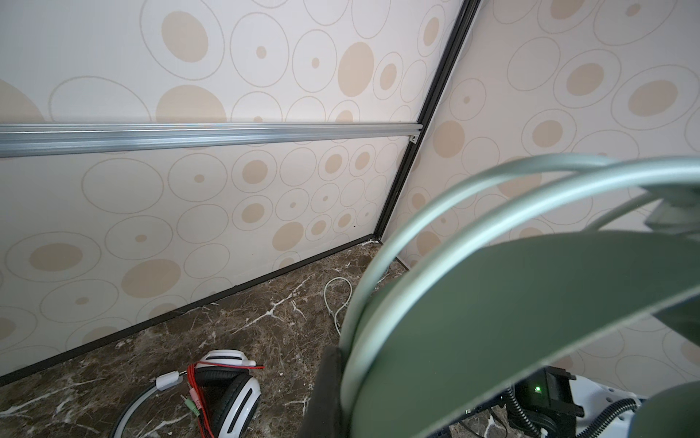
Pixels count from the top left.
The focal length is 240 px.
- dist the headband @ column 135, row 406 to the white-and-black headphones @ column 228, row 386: 0.15 m
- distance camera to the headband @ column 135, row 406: 0.43 m
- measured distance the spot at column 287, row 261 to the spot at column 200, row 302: 0.26 m
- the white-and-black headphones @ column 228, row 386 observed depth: 0.46 m
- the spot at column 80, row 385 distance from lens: 0.46 m
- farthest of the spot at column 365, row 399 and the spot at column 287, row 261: the spot at column 287, row 261
